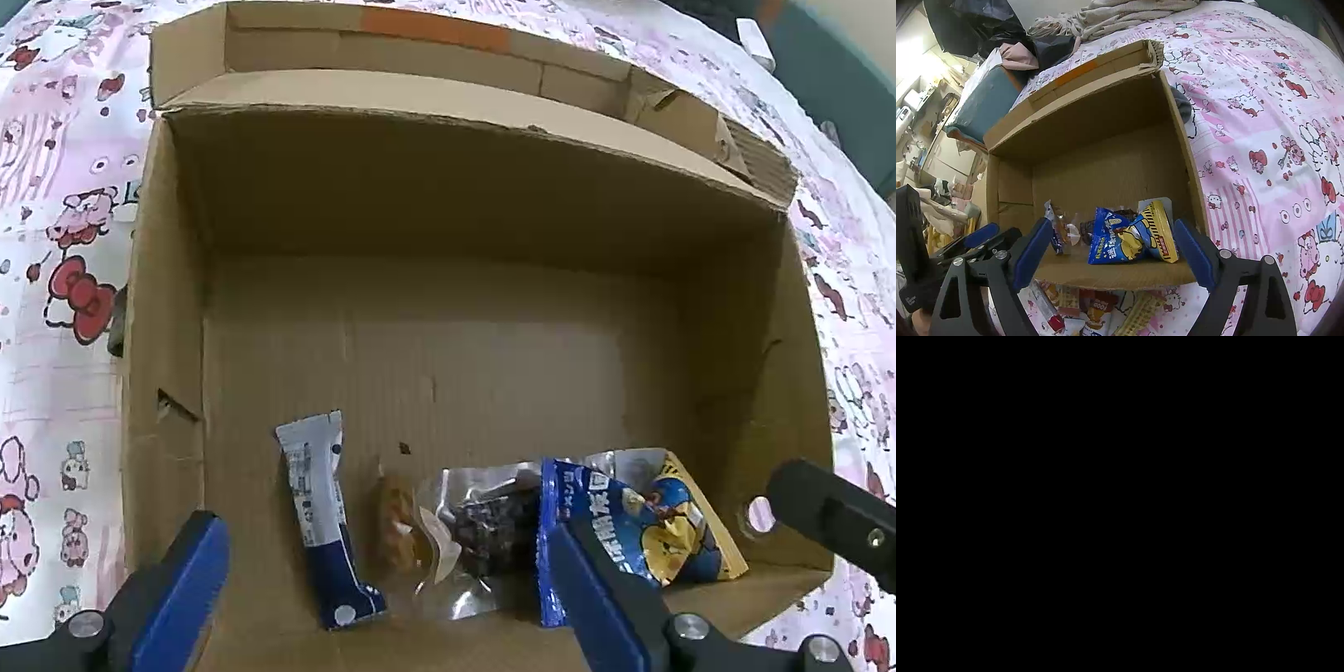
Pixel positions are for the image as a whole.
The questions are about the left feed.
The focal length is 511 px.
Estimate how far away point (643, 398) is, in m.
0.26
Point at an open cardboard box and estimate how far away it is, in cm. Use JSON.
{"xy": [169, 321], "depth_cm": 15.2}
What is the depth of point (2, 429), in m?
0.20
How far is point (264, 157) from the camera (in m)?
0.16
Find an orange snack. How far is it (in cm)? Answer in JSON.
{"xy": [396, 528], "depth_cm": 20.7}
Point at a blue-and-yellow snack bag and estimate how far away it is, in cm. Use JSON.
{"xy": [632, 519], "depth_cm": 20.1}
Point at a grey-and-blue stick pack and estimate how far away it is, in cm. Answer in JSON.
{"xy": [325, 519], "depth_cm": 19.8}
